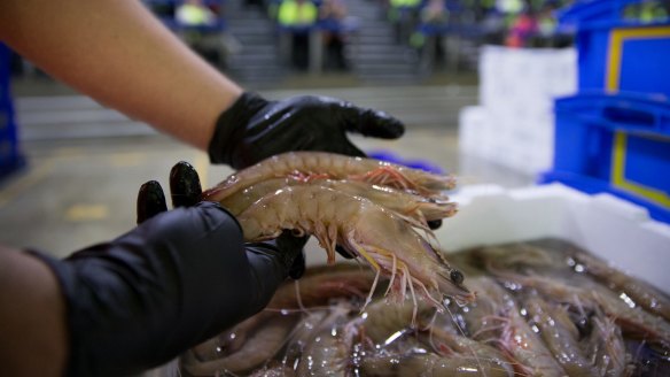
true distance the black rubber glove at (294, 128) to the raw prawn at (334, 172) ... 6 centimeters
